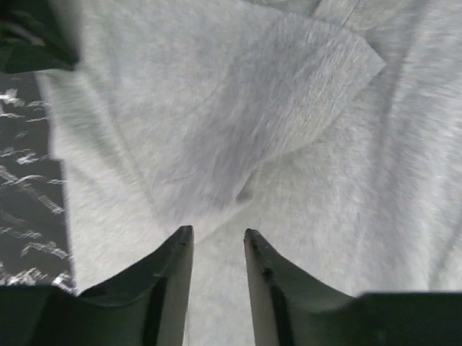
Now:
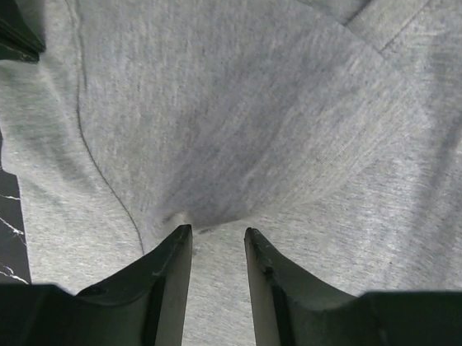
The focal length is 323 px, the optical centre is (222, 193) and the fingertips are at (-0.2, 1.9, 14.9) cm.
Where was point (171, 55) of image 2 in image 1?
[178, 58]
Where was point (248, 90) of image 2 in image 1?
[243, 79]
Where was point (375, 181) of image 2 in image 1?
[338, 146]
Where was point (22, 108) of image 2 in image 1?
[67, 104]
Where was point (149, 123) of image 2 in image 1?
[163, 111]
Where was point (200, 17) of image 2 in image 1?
[196, 28]
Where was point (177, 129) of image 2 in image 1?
[184, 115]
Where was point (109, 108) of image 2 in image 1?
[136, 99]
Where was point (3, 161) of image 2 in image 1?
[52, 148]
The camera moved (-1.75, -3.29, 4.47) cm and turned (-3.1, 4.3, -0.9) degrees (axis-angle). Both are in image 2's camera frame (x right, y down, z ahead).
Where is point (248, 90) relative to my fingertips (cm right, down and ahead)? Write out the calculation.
Match in image 1: (243, 79)
Lens distortion: small
With the camera's turn undone = (243, 79) rotated by (3.1, -4.3, 0.9) degrees = (221, 59)
Disparity in y = 59 − 90 = -31 px
Pixels from centre = 59 − 193 = -134 px
Depth = (focal length × move down − pixels from centre × move ahead) ÷ disparity = (323 × (-3.29) − (-134) × 4.47) ÷ (-31) = (-1062.67 − (-598.98)) ÷ (-31) = -463.69 ÷ (-31) = 15.0 cm
Right of the camera = (x − centre x) × depth ÷ focal length = (248 − 222) × 15.0 ÷ 323 = 1.2 cm
Down from the camera = (y − centre y) × depth ÷ focal length = (90 − 193) × 15.0 ÷ 323 = -4.8 cm
Offset = (right, down, depth) − fingertips = (1.2, -4.8, 15.0) − (-0.2, 1.9, 14.9) = (1.4, -6.7, 0.1) cm
Between the fingers? no
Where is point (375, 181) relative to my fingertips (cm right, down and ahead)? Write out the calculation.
Match in image 1: (338, 146)
Lens distortion: small
With the camera's turn undone = (338, 146) rotated by (3.1, -4.3, 0.9) degrees = (313, 131)
Disparity in x = 313 − 375 = -62 px
Pixels from centre = 313 − 222 = 91 px
Depth = (focal length × move right − pixels from centre × move ahead) ÷ disparity = (323 × (-1.75) − 91 × 4.47) ÷ (-62) = (-565.25 − 406.77) ÷ (-62) = -972.02 ÷ (-62) = 15.7 cm
Right of the camera = (x − centre x) × depth ÷ focal length = (375 − 222) × 15.7 ÷ 323 = 7.4 cm
Down from the camera = (y − centre y) × depth ÷ focal length = (181 − 193) × 15.7 ÷ 323 = -0.6 cm
Offset = (right, down, depth) − fingertips = (7.4, -0.6, 15.7) − (-0.2, 1.9, 14.9) = (7.6, -2.5, 0.8) cm
Between the fingers? no
